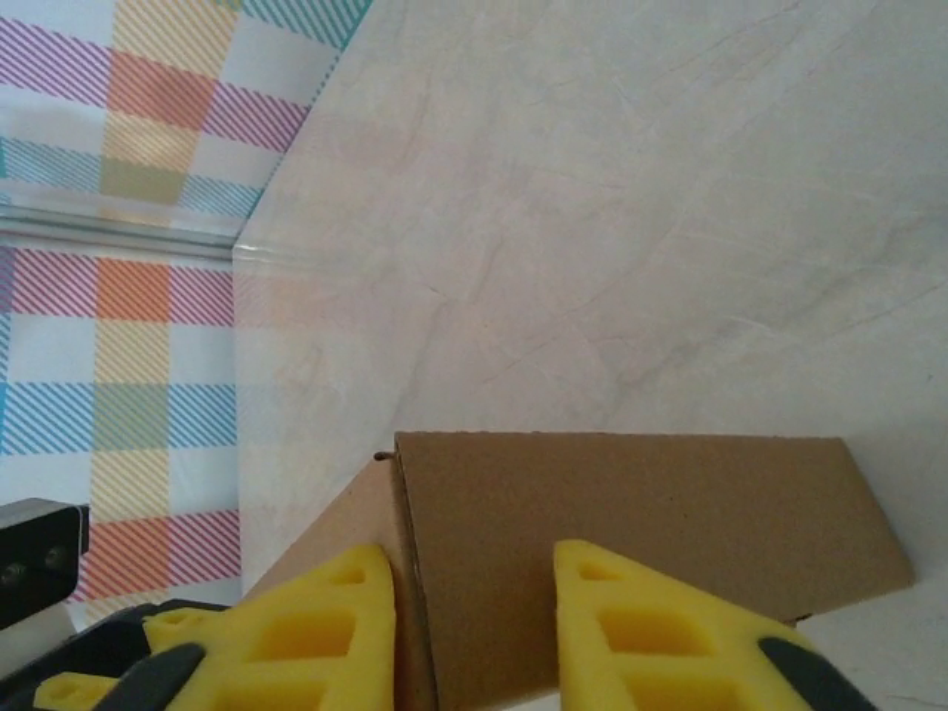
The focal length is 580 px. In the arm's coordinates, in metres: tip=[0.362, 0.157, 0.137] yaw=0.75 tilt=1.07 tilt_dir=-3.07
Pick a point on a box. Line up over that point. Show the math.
Box: pixel (622, 519)
Going straight down, the gripper lands at: (840, 509)
Error right in the picture ≈ 0.006 m (as if seen from straight overhead; perspective puts the point's pixel left of the landing spot)
Error up in the picture ≈ 0.007 m
Picture right, in the arm's axes = (cos(yaw), sin(yaw)) = (cos(0.75), sin(0.75)) = (0.732, 0.682)
Picture up, in the arm's axes = (-sin(yaw), cos(yaw)) = (-0.682, 0.732)
Move = error right × picture right + error up × picture up = 0.006 × (0.732, 0.682) + 0.007 × (-0.682, 0.732) = (0.000, 0.009) m
Target = tip + move = (0.362, 0.157) + (0.000, 0.009) = (0.362, 0.166) m
Distance to move = √(0.000² + 0.009²) = 0.009 m
Lined up to begin with (within 0.02 m)? 0.009 < 0.02, so yes
